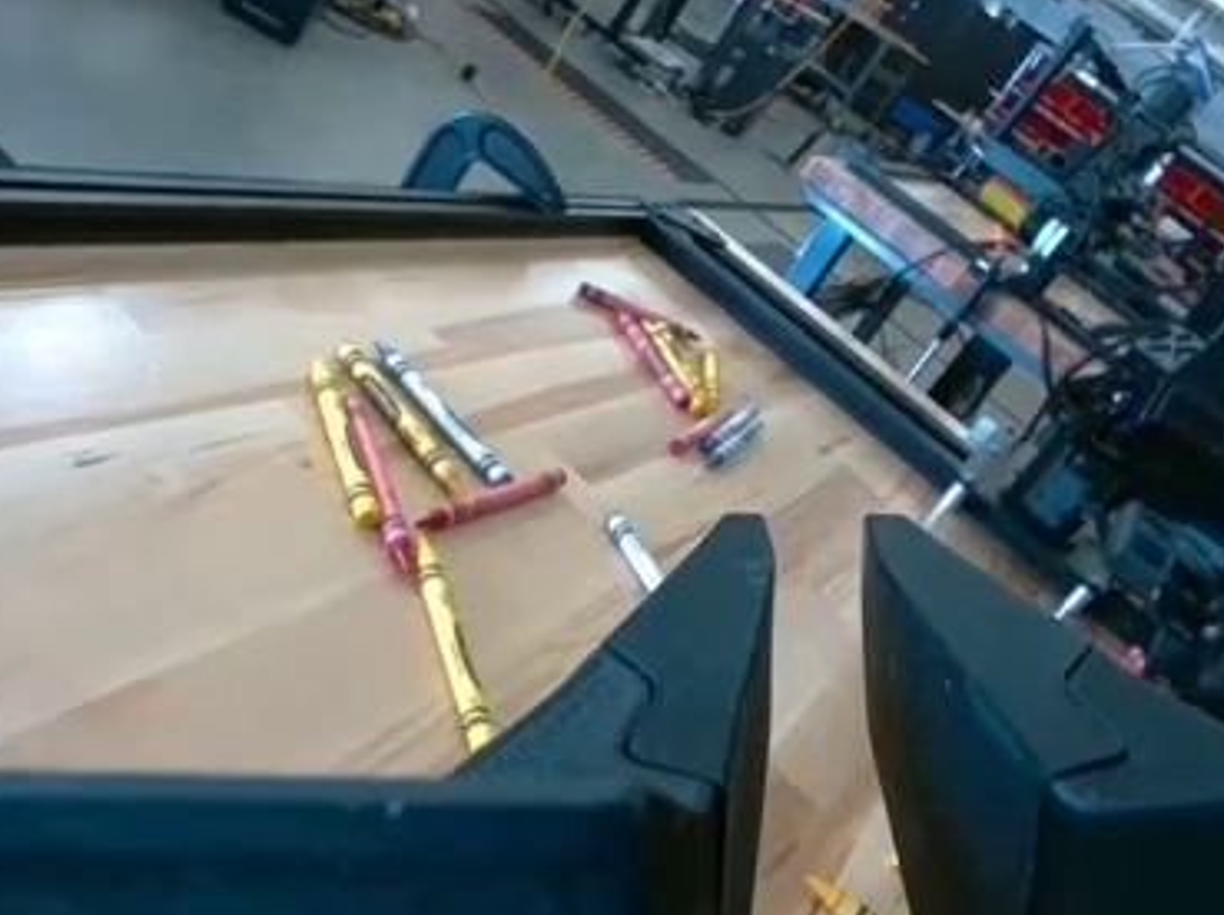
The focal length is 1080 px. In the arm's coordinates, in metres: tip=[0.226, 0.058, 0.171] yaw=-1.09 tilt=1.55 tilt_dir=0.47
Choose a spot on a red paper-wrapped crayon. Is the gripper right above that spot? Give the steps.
Red paper-wrapped crayon: pixel (495, 502)
Where the gripper would land: below the image
Gap right in the image: about -0.009 m
Gap up in the image: about 0.283 m
Image right, in the arm's axes = (cos(yaw), sin(yaw)) = (cos(-1.09), sin(-1.09)) = (0.462, -0.887)
Image up, in the arm's axes = (-sin(yaw), cos(yaw)) = (0.887, 0.462)
Move = gap right * image right + gap up * image up = -0.009 * (0.462, -0.887) + 0.283 * (0.887, 0.462) = (0.247, 0.139) m
Target = tip + move = (0.226, 0.058) + (0.247, 0.139) = (0.473, 0.197) m
Length of the move = sqrt(0.247^2 + 0.139^2) = 0.283 m
Lined up (within 0.02 m)? 0.283 >= 0.02, so no
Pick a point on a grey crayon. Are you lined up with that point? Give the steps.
Grey crayon: pixel (436, 409)
Where the gripper would land: below the image
Gap right in the image: about -0.048 m
Gap up in the image: about 0.317 m
Image right, in the arm's axes = (cos(yaw), sin(yaw)) = (cos(-1.09), sin(-1.09)) = (0.462, -0.887)
Image up, in the arm's axes = (-sin(yaw), cos(yaw)) = (0.887, 0.462)
Move = gap right * image right + gap up * image up = -0.048 * (0.462, -0.887) + 0.317 * (0.887, 0.462) = (0.259, 0.189) m
Target = tip + move = (0.226, 0.058) + (0.259, 0.189) = (0.485, 0.247) m
Length of the move = sqrt(0.259^2 + 0.189^2) = 0.321 m
Lined up (within 0.02 m)? 0.321 >= 0.02, so no
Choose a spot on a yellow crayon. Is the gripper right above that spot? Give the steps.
Yellow crayon: pixel (356, 479)
Where the gripper would land: below the image
Gap right in the image: about -0.058 m
Gap up in the image: about 0.251 m
Image right, in the arm's axes = (cos(yaw), sin(yaw)) = (cos(-1.09), sin(-1.09)) = (0.462, -0.887)
Image up, in the arm's axes = (-sin(yaw), cos(yaw)) = (0.887, 0.462)
Move = gap right * image right + gap up * image up = -0.058 * (0.462, -0.887) + 0.251 * (0.887, 0.462) = (0.196, 0.167) m
Target = tip + move = (0.226, 0.058) + (0.196, 0.167) = (0.422, 0.225) m
Length of the move = sqrt(0.196^2 + 0.167^2) = 0.257 m
Lined up (within 0.02 m)? 0.257 >= 0.02, so no
